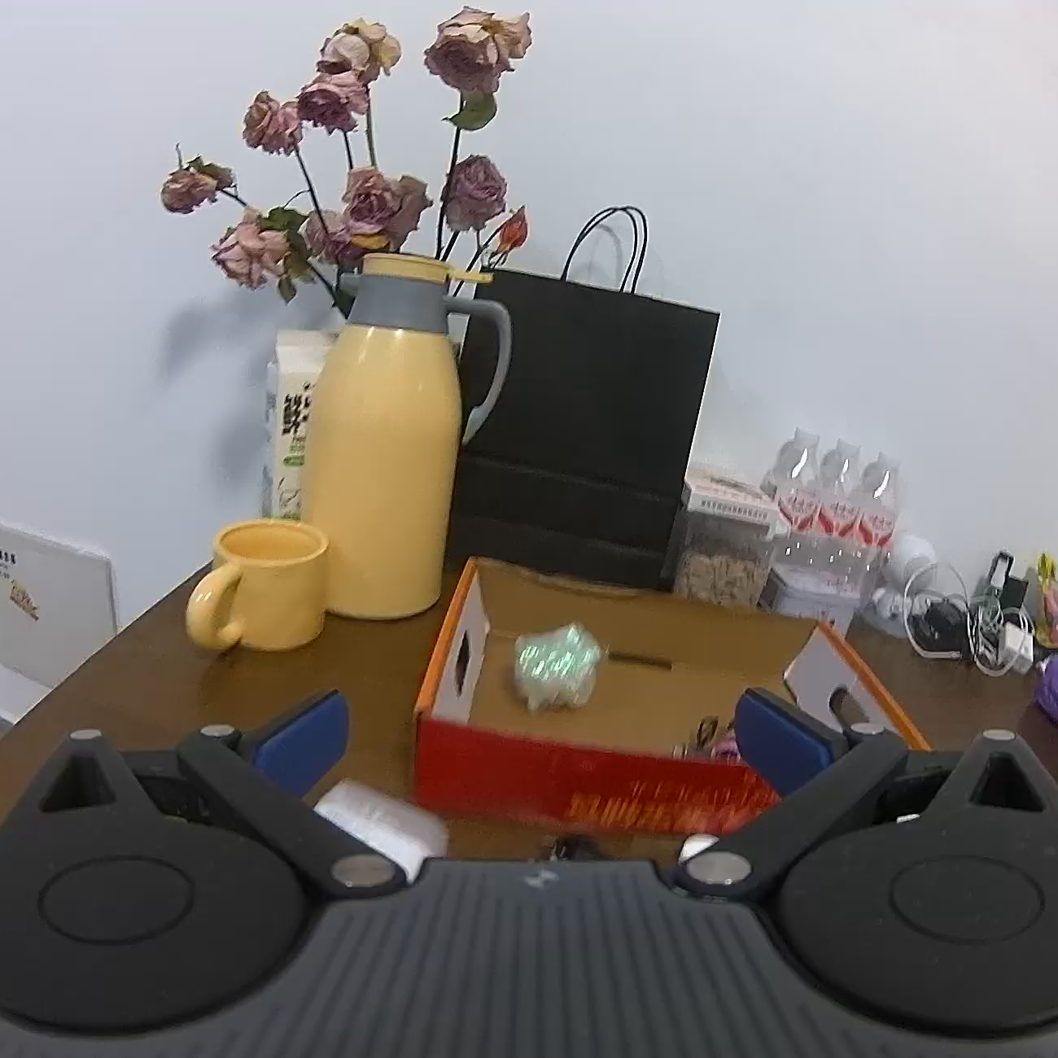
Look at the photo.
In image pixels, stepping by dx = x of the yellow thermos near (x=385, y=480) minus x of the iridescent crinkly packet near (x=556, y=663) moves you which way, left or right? left
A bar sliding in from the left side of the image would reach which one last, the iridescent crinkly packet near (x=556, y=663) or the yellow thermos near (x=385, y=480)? the iridescent crinkly packet
